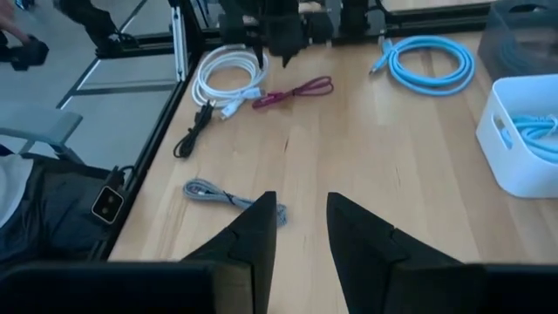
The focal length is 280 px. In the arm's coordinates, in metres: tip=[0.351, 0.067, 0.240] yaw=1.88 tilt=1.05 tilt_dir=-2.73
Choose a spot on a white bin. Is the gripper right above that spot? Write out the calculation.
White bin: pixel (524, 95)
Going straight down, the gripper lands: below the picture
Offset right in the picture ≈ 0.288 m
Offset up in the picture ≈ 0.244 m
Picture right, in the arm's axes = (cos(yaw), sin(yaw)) = (cos(1.88), sin(1.88)) = (-0.304, 0.953)
Picture up, in the arm's axes = (-sin(yaw), cos(yaw)) = (-0.953, -0.304)
Move = offset right × picture right + offset up × picture up = 0.288 × (-0.304, 0.953) + 0.244 × (-0.953, -0.304) = (-0.320, 0.200) m
Goal = tip + move = (0.351, 0.067) + (-0.320, 0.200) = (0.031, 0.267) m
Length of the move = √((-0.320)² + 0.200²) = 0.377 m
Lined up (within 0.02 m)? 0.377 ≥ 0.02, so no
